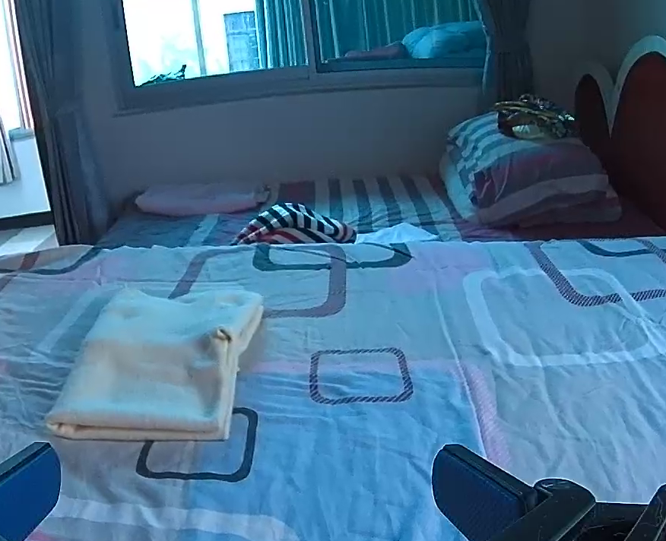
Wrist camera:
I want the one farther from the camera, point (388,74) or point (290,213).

point (388,74)

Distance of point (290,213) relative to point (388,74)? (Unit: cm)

116

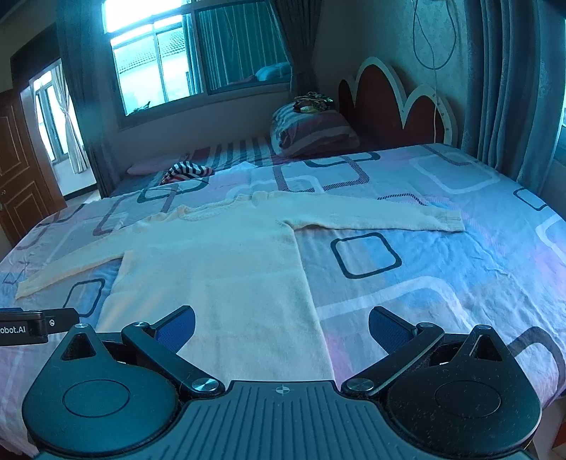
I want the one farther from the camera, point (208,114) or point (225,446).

point (208,114)

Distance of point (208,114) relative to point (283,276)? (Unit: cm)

206

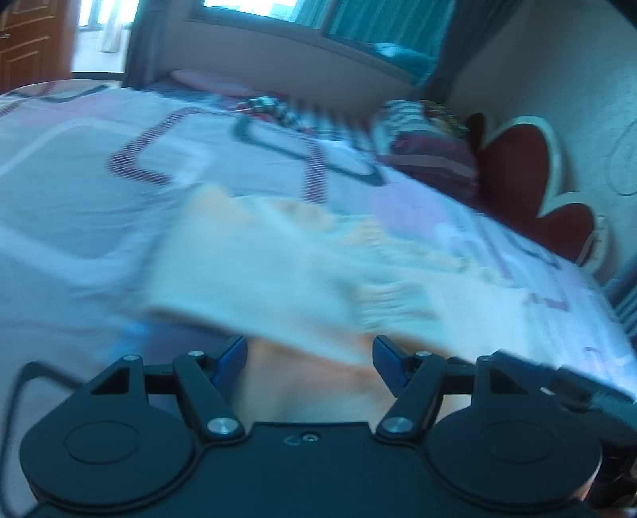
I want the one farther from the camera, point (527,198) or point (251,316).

point (527,198)

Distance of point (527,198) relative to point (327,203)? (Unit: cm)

130

